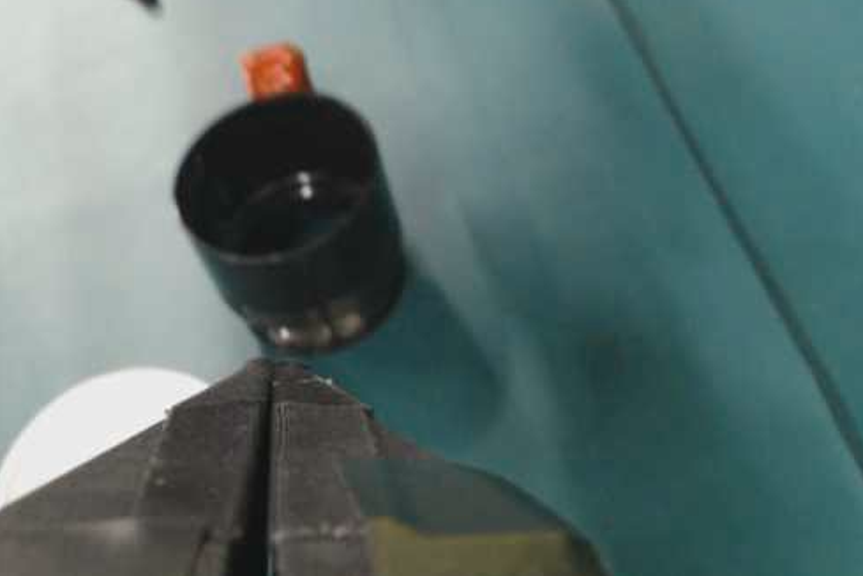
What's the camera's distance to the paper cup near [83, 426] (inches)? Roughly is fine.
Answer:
13 inches.
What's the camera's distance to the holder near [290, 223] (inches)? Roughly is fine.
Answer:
17 inches.
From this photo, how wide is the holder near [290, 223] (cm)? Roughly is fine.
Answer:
7 centimeters.
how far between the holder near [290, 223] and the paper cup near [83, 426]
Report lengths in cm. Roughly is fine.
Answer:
13 centimeters.
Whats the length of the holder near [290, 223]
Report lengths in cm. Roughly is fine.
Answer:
9 centimeters.
